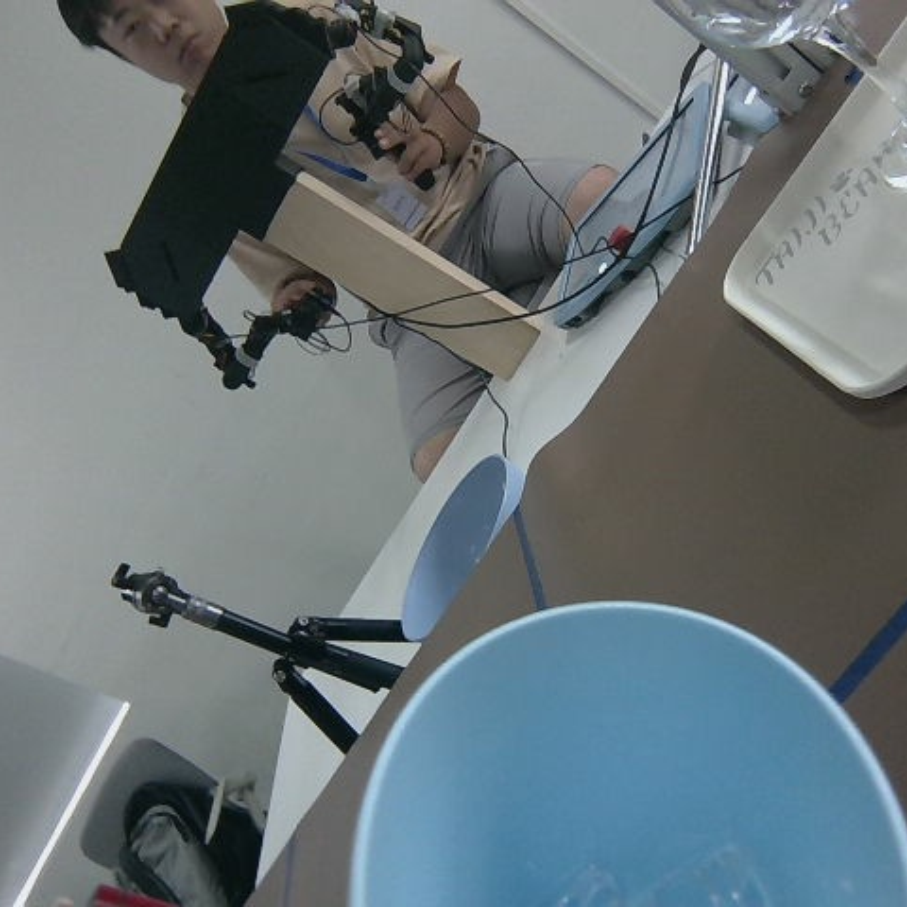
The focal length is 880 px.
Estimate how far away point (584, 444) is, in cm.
66.4
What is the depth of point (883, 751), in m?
0.309
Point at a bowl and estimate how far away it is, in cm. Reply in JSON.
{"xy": [605, 751], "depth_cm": 18.6}
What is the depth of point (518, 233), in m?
1.482
